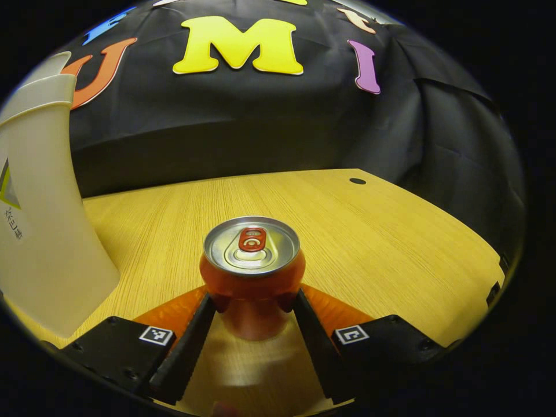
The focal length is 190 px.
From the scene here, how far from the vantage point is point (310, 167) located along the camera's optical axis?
1.823ft

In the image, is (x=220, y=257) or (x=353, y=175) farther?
(x=353, y=175)

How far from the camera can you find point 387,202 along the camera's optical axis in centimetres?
37.8

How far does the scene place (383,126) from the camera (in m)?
0.544

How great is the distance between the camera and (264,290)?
0.281 ft

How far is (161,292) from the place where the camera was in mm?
156

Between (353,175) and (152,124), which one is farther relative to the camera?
(353,175)

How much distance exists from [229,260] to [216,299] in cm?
3.5

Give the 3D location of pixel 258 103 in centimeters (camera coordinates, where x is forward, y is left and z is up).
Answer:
(39.9, 4.2, 30.1)

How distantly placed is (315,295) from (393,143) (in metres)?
0.746

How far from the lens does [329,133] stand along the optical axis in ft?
1.648

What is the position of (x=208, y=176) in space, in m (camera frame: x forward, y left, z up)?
(0.463, 0.183, 0.097)

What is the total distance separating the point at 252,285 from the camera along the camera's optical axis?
0.084 metres

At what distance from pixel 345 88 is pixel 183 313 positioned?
2.154 feet

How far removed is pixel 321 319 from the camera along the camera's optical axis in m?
0.086

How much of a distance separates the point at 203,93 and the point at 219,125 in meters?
0.105

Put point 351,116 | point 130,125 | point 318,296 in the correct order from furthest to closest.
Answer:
point 351,116
point 130,125
point 318,296
